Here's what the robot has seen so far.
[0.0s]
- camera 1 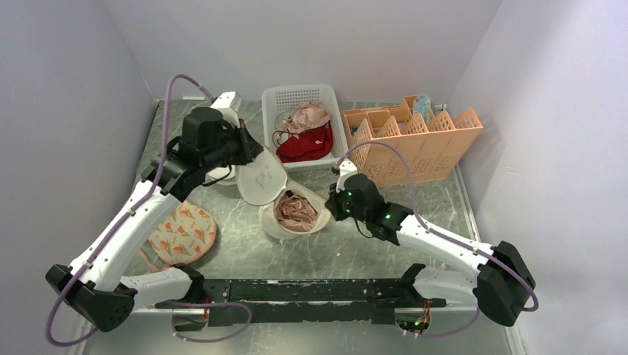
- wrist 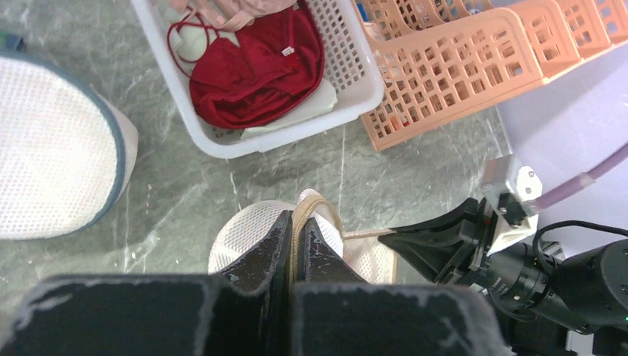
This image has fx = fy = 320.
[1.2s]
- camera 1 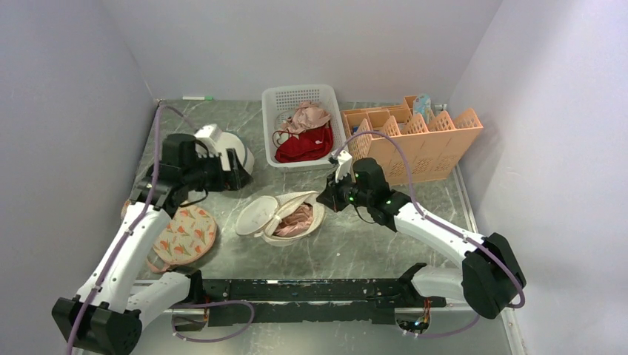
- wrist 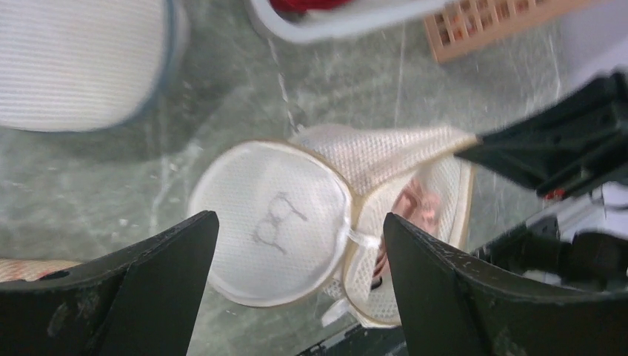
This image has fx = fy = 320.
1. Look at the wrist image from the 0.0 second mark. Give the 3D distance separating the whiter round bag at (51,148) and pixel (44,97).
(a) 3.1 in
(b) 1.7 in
(b)
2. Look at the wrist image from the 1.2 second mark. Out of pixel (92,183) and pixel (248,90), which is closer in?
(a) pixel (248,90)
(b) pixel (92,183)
(b)
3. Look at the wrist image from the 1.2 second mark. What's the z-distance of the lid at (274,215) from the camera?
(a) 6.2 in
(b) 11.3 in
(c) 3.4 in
(b)
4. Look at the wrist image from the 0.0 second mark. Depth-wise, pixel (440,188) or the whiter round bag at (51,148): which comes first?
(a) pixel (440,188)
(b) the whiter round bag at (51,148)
(b)
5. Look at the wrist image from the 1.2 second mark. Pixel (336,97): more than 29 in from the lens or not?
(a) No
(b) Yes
(a)
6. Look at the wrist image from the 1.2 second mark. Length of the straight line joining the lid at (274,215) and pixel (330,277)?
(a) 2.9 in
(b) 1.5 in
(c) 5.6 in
(a)
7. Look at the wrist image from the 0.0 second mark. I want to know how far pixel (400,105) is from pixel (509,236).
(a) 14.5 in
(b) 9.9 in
(b)
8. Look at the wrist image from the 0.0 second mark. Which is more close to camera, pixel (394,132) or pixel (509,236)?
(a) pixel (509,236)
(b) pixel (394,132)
(a)
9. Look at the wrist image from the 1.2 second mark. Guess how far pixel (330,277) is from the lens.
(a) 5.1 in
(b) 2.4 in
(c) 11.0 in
(c)
